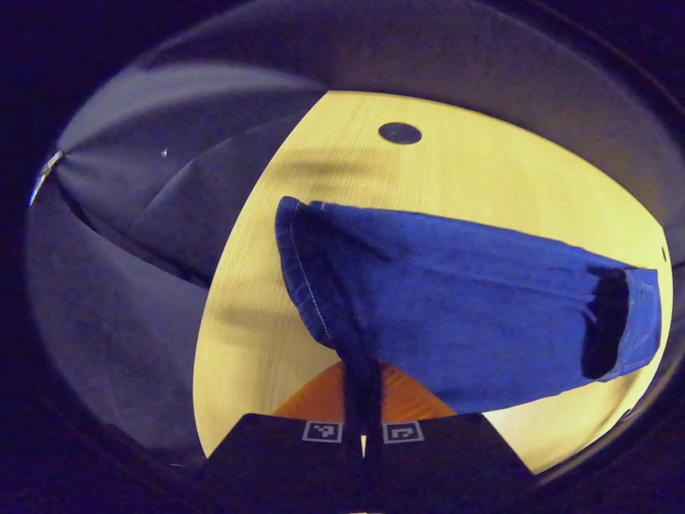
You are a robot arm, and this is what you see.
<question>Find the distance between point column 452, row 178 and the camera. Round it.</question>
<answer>21 cm.</answer>
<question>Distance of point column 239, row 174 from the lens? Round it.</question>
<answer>33 cm.</answer>
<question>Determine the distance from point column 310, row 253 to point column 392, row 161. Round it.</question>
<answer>15 cm.</answer>
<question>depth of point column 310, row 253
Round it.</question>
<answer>19 cm.</answer>
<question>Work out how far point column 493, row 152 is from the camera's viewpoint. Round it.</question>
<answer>22 cm.</answer>
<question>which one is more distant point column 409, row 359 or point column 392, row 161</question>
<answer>Point column 392, row 161.</answer>
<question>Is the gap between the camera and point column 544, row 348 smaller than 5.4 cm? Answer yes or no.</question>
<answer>No.</answer>
